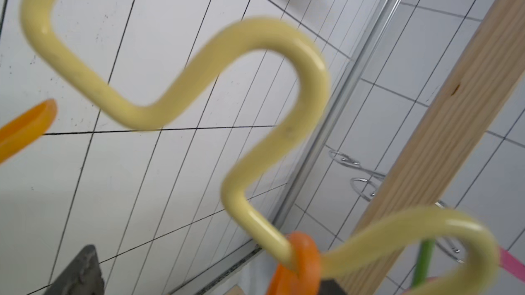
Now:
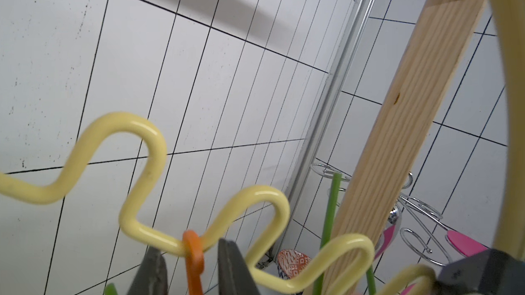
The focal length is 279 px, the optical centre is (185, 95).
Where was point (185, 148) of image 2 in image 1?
[208, 123]
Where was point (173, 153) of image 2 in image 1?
[197, 128]
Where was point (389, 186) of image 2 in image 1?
[433, 182]
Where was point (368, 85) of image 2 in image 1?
[390, 75]
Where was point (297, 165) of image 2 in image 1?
[306, 151]
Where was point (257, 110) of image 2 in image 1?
[282, 90]
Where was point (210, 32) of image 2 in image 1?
out of view
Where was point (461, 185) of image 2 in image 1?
[477, 184]
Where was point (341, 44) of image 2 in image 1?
[367, 29]
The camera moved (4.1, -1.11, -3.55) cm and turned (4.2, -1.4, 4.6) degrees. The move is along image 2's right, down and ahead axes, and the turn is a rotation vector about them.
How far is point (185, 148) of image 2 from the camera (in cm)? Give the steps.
Same point in image 1: (208, 123)
Lens distortion: small
Corrected for the turn = (208, 123) rotated by (-4.2, 1.4, -4.6) degrees = (218, 142)
Parallax in x = 218 − 185 = 33 px
Pixels from centre = 218 − 185 = 33 px
Depth = (focal length × move right − pixels from centre × move ahead) ÷ parallax = (279 × 4.1 − 33 × (-3.55)) ÷ 33 = (1143.9 − (-117.15)) ÷ 33 = 1261.05 ÷ 33 = 38.2 cm
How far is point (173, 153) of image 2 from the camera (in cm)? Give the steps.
Same point in image 1: (197, 128)
Lens distortion: small
Corrected for the turn = (197, 128) rotated by (-4.2, 1.4, -4.6) degrees = (207, 148)
Parallax in x = 207 − 173 = 34 px
Pixels from centre = 207 − 185 = 22 px
Depth = (focal length × move right − pixels from centre × move ahead) ÷ parallax = (279 × 4.1 − 22 × (-3.55)) ÷ 34 = (1143.9 − (-78.1)) ÷ 34 = 1222 ÷ 34 = 35.9 cm
